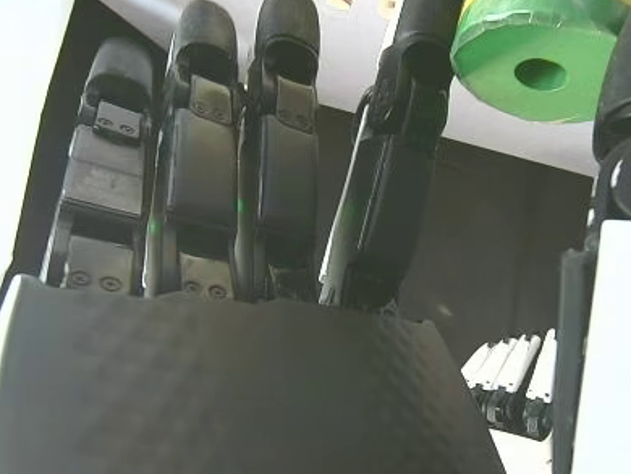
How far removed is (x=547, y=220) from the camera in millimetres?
808

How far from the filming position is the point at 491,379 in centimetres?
40.2

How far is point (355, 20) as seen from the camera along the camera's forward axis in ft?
1.310

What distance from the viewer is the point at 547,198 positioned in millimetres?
797

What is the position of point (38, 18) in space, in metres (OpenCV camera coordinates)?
(-0.158, -0.125, 0.336)

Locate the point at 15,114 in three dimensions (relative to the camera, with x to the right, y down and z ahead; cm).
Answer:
(-18.0, -7.3, 35.0)

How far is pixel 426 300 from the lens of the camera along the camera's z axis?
2.620ft

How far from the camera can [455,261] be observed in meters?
0.796

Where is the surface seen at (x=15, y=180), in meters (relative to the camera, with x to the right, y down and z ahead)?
(-0.188, -0.035, 0.363)

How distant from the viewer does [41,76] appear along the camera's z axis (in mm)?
346

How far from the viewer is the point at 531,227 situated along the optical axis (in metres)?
0.805

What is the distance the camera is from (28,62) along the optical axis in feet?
1.122
